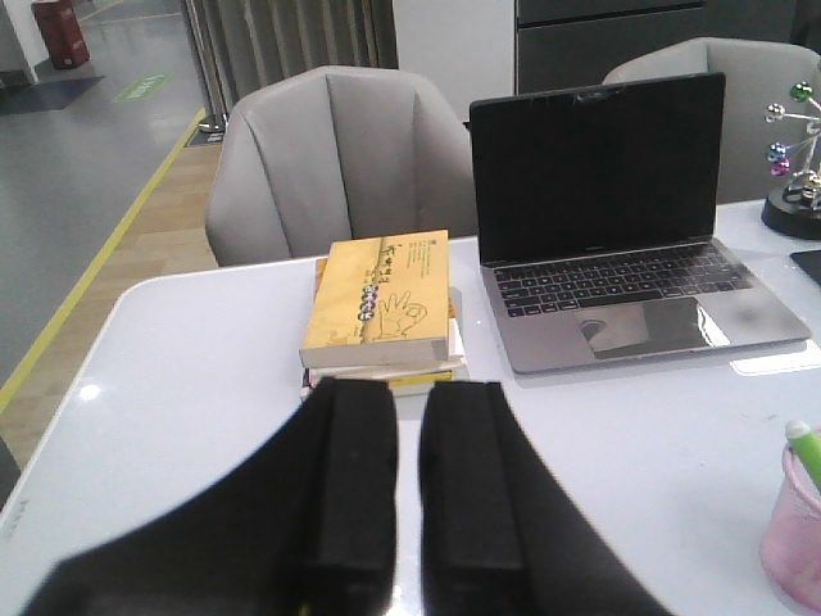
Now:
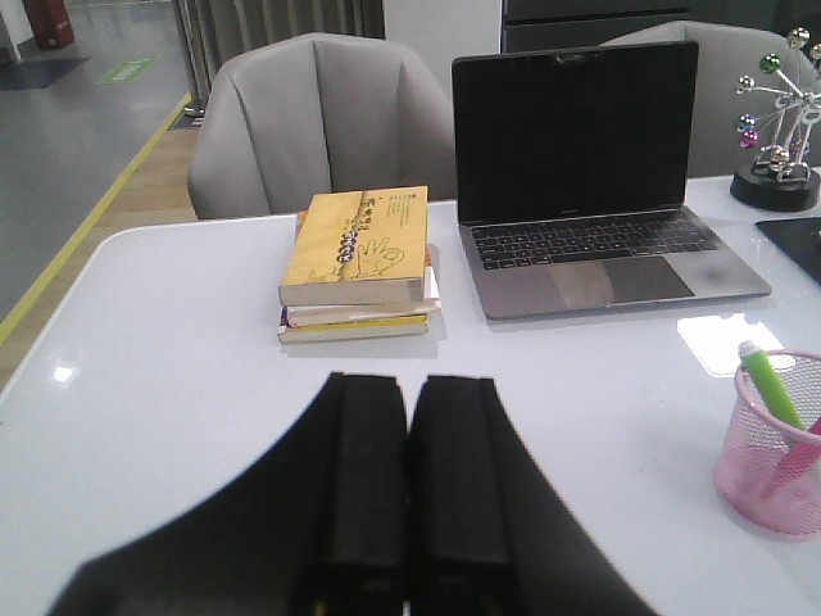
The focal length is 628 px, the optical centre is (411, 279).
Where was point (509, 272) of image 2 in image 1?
[535, 320]
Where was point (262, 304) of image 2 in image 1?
[284, 361]
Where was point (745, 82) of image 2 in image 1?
[775, 110]
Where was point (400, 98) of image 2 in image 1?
[416, 130]
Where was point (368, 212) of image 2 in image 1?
[388, 261]
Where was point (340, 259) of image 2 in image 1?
[361, 318]
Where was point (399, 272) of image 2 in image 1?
[422, 332]
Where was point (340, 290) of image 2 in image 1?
[363, 353]
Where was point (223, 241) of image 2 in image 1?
[244, 291]
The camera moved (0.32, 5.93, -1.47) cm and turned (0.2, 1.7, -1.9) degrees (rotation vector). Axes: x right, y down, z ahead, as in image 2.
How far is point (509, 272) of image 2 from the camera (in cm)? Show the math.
Match in image 1: (535, 320)
Lens distortion: small
With the camera's turn undone = (535, 320) rotated by (-0.2, -1.7, 1.9) degrees = (514, 326)
Disparity in y = 326 − 272 = 54 px
Pixels from centre = 326 − 279 = 47 px
Depth = (focal length × move down − pixels from centre × move ahead) ÷ disparity = (628 × 5.93 − 47 × (-1.47)) ÷ 54 = (3724.04 − (-69.09)) ÷ 54 = 3793.13 ÷ 54 = 70.2 cm
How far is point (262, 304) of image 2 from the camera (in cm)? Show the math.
Match in image 1: (284, 361)
Lens distortion: small
With the camera's turn undone = (284, 361) rotated by (-0.2, -1.7, 1.9) degrees = (262, 359)
Disparity in y = 359 − 304 = 55 px
Pixels from centre = 359 − 279 = 80 px
Depth = (focal length × move down − pixels from centre × move ahead) ÷ disparity = (628 × 5.93 − 80 × (-1.47)) ÷ 55 = (3724.04 − (-117.6)) ÷ 55 = 3841.64 ÷ 55 = 69.8 cm
